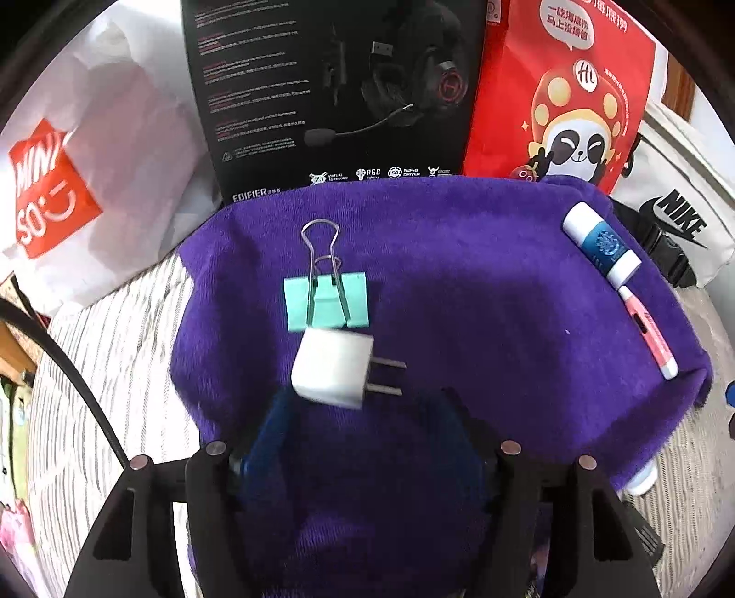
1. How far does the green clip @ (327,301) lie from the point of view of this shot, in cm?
13.8 centimeters
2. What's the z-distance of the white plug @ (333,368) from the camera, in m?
0.106 meters
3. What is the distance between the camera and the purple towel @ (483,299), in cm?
15.5 centimeters
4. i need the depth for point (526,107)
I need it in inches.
5.9 inches
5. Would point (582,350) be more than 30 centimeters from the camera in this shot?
No
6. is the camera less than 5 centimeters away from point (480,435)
No
